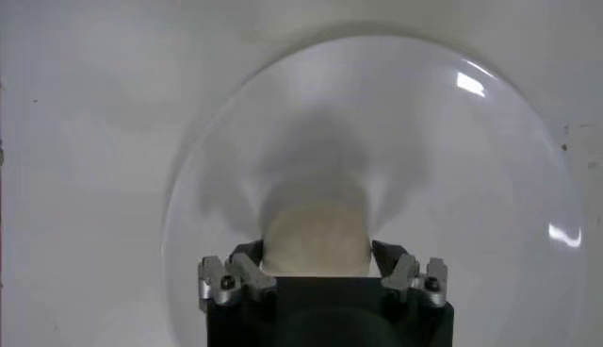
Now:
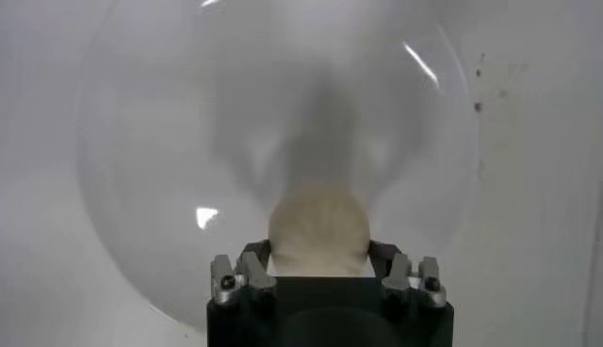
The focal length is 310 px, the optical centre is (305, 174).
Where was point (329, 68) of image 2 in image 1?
[417, 160]
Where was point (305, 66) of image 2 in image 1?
[393, 161]
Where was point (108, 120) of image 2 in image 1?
[197, 238]
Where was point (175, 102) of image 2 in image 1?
[262, 210]
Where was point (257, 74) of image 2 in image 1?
[345, 174]
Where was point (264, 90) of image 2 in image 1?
[352, 189]
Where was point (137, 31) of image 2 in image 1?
[226, 145]
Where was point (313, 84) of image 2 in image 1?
[402, 178]
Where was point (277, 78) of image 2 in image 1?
[365, 176]
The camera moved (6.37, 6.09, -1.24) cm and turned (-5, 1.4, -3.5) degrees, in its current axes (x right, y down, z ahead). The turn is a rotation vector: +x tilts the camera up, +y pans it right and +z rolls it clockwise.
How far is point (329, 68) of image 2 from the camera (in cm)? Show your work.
In image 1: (417, 160)
Lens distortion: small
With the camera's turn undone = (417, 160) rotated by (5, -1.4, 3.5) degrees = (411, 140)
Shift in x = 411 − 329 = 82 px
Pixels from centre = 411 − 305 = 106 px
Depth = (focal length × move right − pixels from centre × move ahead) / shift = (310 × 6.37 − 106 × (-1.24)) / 82 = (1974.7 − (-131.44)) / 82 = 2106.14 / 82 = 25.7 cm
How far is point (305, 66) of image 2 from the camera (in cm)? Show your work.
In image 1: (393, 161)
Lens distortion: small
With the camera's turn undone = (393, 161) rotated by (5, -1.4, 3.5) degrees = (387, 139)
Shift in x = 387 − 305 = 82 px
Pixels from centre = 387 − 305 = 82 px
Depth = (focal length × move right − pixels from centre × move ahead) / shift = (310 × 6.37 − 82 × (-1.24)) / 82 = (1974.7 − (-101.68)) / 82 = 2076.38 / 82 = 25.3 cm
